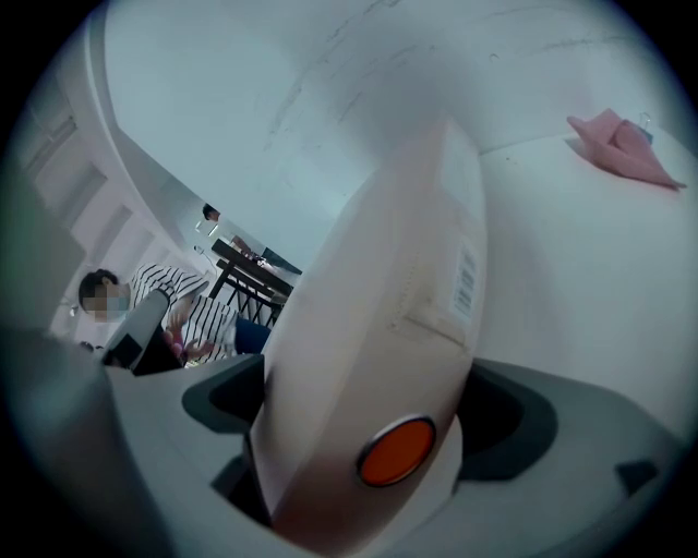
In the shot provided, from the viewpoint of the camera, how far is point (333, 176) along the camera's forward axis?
1.205 ft

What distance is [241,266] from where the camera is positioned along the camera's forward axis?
176.7cm

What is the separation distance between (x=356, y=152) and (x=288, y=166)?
0.645ft

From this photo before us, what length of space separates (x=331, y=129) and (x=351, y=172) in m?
0.106

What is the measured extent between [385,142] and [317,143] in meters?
0.149

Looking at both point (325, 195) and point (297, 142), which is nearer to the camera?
point (297, 142)

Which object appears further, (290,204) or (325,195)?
(290,204)

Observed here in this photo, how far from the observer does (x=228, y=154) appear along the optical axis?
371 mm

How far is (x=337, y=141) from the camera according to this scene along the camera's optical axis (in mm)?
284

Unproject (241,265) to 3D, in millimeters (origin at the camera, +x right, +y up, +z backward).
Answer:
(-1319, 142, -1765)

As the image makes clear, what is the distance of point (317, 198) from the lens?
453mm

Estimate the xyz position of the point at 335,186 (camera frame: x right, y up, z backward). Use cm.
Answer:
(-4.2, 23.5, -39.5)

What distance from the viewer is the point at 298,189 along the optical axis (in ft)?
1.444

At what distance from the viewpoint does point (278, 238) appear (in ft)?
2.463

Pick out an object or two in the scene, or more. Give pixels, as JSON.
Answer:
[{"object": "box", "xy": [405, 271]}]

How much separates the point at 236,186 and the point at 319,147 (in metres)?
0.416

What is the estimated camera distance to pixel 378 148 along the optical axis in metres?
0.274

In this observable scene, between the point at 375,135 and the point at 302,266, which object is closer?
the point at 375,135
